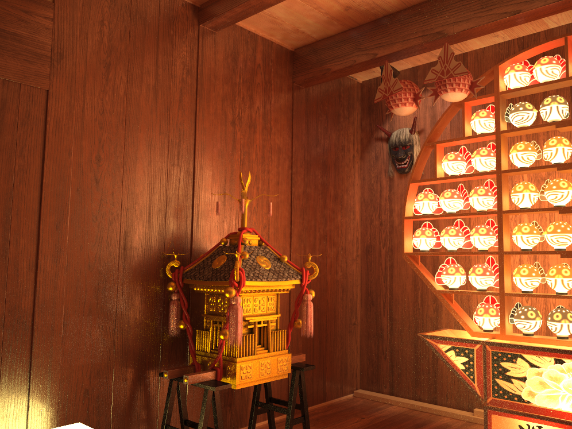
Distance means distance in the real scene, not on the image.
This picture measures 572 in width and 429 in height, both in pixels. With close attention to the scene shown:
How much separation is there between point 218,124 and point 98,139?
77 cm

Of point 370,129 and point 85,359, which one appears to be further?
point 370,129

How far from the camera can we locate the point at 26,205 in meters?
2.32

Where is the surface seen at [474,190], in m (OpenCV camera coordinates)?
(1.06, -0.13, 2.79)

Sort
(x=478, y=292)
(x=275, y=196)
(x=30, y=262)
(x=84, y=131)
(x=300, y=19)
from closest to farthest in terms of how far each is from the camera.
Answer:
(x=30, y=262) → (x=84, y=131) → (x=478, y=292) → (x=300, y=19) → (x=275, y=196)

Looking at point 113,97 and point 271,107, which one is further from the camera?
point 271,107

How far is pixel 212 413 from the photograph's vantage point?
296 cm

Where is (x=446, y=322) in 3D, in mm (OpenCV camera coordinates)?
(1129, 760, 3503)

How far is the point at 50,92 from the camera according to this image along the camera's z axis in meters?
2.42

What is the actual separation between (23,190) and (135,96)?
0.75m

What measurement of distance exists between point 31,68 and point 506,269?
2526 mm

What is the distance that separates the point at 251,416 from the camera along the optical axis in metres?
2.95

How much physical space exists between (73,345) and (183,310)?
536 mm

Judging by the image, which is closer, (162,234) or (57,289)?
(57,289)

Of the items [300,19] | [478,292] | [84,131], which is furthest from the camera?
[300,19]

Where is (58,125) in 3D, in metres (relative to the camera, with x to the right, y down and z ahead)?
(-1.05, -0.41, 2.43)

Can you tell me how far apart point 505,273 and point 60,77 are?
2425mm

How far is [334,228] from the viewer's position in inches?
152

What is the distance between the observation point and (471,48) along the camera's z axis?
11.5 ft

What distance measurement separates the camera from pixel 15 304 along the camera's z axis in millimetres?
2268

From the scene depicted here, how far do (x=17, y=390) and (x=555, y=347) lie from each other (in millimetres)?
2603

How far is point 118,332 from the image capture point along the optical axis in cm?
259

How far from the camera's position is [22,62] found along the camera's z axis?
7.67 ft
